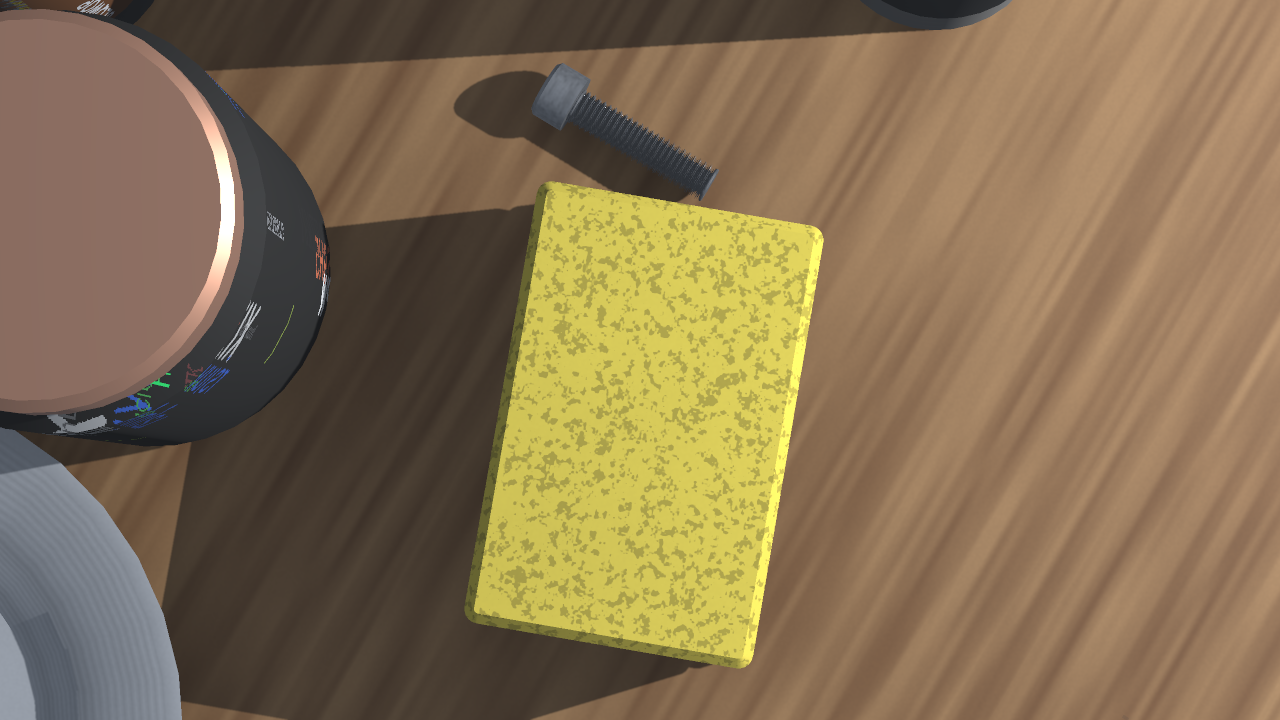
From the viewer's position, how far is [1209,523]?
1.986 ft

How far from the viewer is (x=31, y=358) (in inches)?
18.76

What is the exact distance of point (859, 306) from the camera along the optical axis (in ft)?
1.993

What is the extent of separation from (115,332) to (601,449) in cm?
12.1

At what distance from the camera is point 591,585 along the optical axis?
0.564 meters

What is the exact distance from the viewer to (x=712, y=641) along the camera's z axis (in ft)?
1.850

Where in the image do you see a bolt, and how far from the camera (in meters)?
[614,129], 0.601 meters

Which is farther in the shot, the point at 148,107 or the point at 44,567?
the point at 44,567

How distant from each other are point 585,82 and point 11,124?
0.503 ft

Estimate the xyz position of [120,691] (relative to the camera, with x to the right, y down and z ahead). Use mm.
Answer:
(-106, 68, 591)

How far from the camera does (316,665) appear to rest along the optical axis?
0.604 metres

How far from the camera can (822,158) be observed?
1.998 feet

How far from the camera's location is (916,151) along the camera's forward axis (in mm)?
609

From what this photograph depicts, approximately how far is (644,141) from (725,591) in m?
0.099

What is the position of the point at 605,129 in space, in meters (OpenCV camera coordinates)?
(-0.007, -0.048, 0.601)

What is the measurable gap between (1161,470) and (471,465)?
14.4cm

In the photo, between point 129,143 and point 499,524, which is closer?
point 129,143

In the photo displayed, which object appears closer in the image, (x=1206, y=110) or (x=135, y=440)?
(x=135, y=440)
